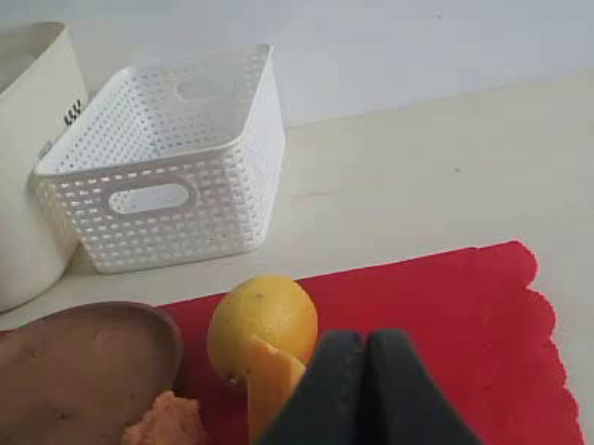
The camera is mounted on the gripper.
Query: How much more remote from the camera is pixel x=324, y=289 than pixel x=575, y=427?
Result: Roughly 12.0 cm farther from the camera.
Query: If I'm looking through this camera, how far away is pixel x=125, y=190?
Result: It's about 50.0 cm away.
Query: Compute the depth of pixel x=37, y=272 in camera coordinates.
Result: Roughly 53.4 cm from the viewpoint.
